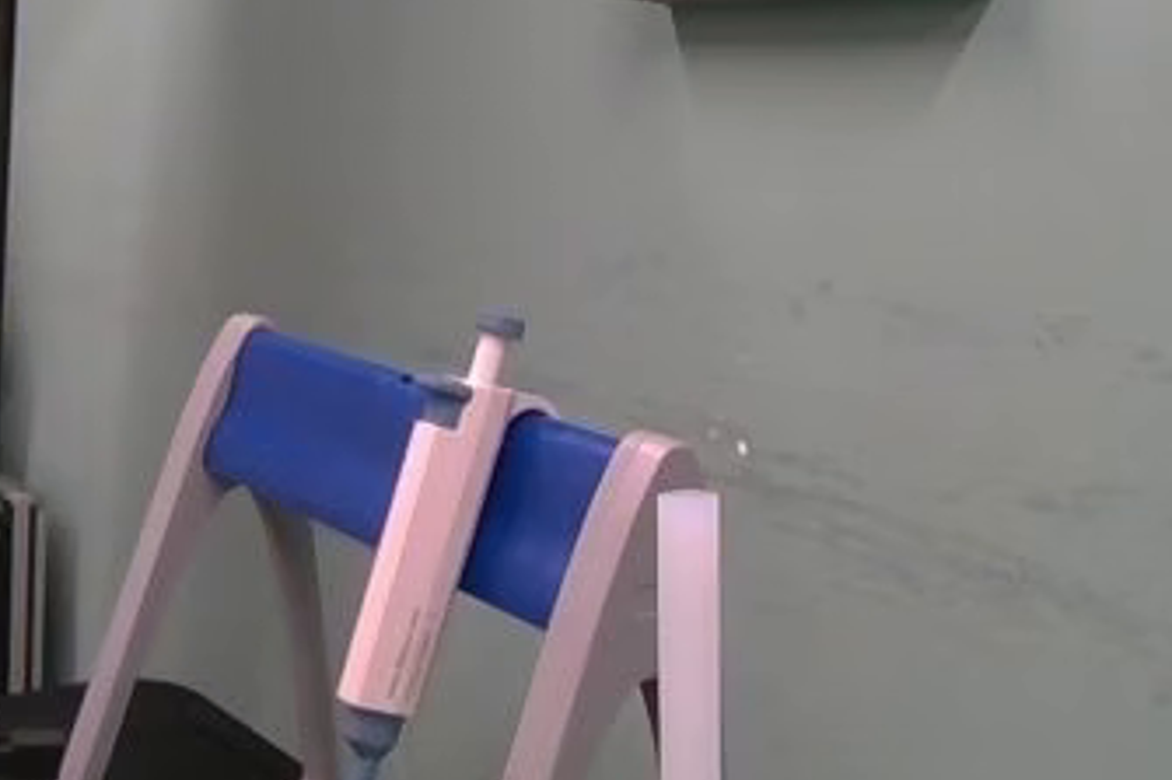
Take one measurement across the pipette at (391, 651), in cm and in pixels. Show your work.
Actual span ≈ 3.0 cm
Opposite edges: (350, 638), (430, 664)
Span in the image = sqrt((430 - 350)^2 + (664 - 638)^2) = 84 px
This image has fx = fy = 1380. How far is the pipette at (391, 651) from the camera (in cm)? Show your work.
Depth = focal length * actual span / span in the image = 1380 * 3.0 / 84 = 49.3 cm
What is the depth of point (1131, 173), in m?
0.710
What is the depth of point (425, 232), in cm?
114.5
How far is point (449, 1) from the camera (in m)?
1.112
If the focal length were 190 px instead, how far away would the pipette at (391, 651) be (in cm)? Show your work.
Depth = focal length * actual span / span in the image = 190 * 3.0 / 84 = 6.8 cm
